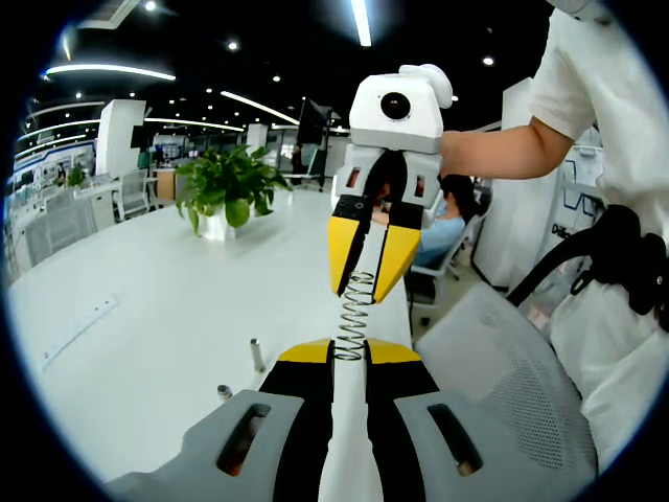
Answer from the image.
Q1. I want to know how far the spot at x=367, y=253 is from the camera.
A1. 70.0 cm.

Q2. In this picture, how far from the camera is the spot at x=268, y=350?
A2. 29.4 cm.

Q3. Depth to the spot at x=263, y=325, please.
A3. 34.2 cm.

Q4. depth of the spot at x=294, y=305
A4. 41.0 cm.

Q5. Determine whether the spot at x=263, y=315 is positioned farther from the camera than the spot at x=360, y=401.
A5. Yes.

